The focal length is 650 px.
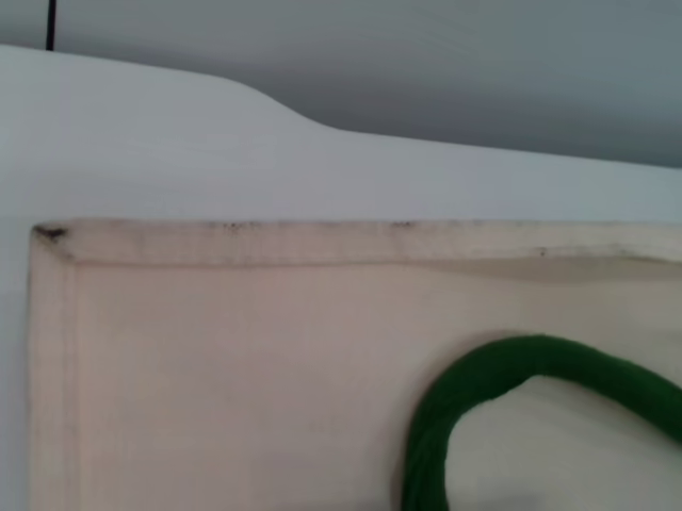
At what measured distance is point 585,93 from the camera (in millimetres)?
337

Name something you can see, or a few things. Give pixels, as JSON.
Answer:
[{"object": "handle", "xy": [481, 382]}, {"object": "handbag", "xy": [212, 373]}]
